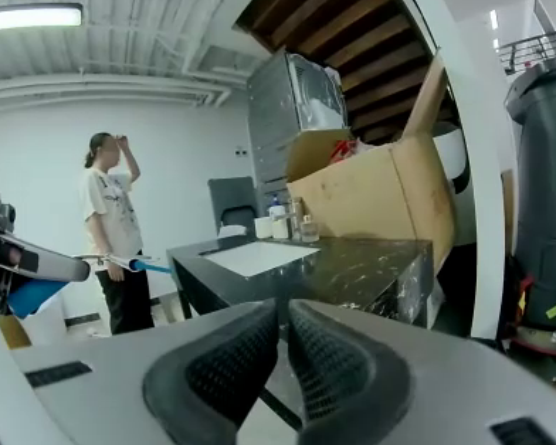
the surface at [202, 279] distance from viewpoint: 0.5 meters
shallower of the surface at [248, 288] and the surface at [341, 40]: The surface at [248, 288]
distance camera to the surface at [119, 80]: 1.7 meters
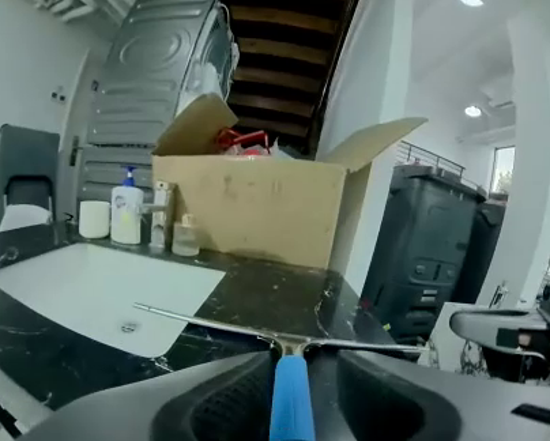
the surface at [415, 223] distance from viewpoint: 0.9 meters
shallower of the surface at [247, 97] and the surface at [255, 149]: The surface at [255, 149]
distance camera to the surface at [192, 360]: 0.2 meters
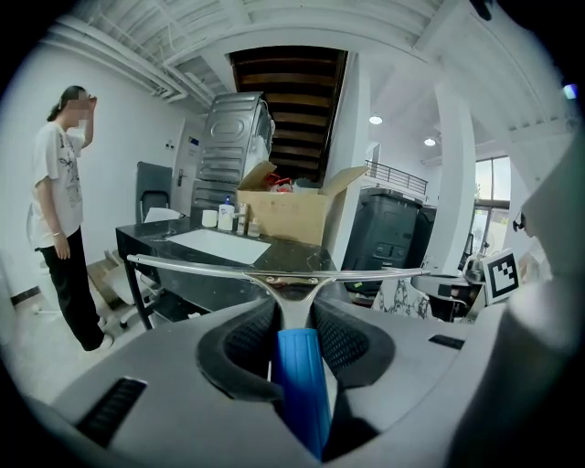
the surface at [383, 245] distance from viewpoint: 1.1 meters
shallower of the surface at [240, 208] and the surface at [234, 148]: The surface at [240, 208]
distance camera to the surface at [289, 252]: 0.6 meters
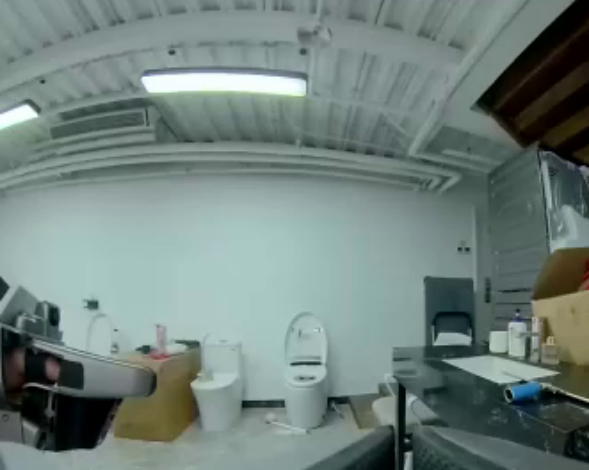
the surface at [310, 202] distance from viewpoint: 3.1 meters
shallower of the surface at [267, 141] and the surface at [253, 105]: The surface at [253, 105]
distance camera to the surface at [476, 280]: 2.8 meters
